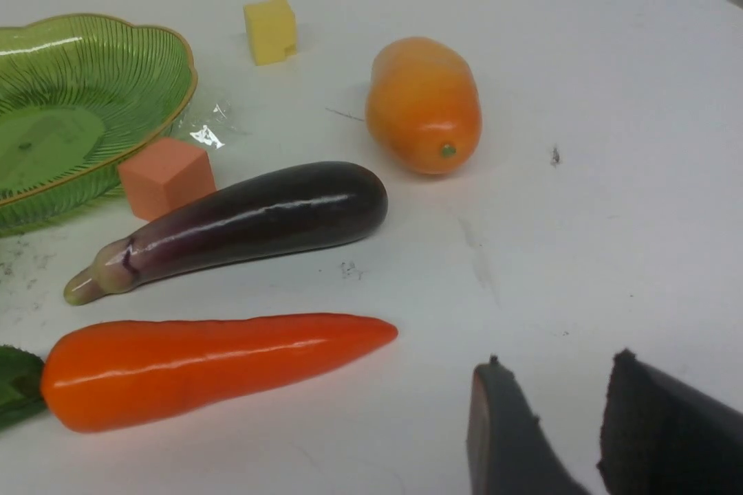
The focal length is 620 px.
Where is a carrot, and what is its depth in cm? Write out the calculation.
Position in the image: (133, 372)
Edges: (40, 388), (390, 324)
Apparent size = √((390 − 40)² + (388 − 324)²) = 356 px
Physical size ≈ 14.8 cm
Depth = focal length × physical size ÷ apparent size = 620 × 14.8 ÷ 356 = 25.8 cm
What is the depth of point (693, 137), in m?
0.381
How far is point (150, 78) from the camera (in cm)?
45.0
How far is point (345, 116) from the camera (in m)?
0.431
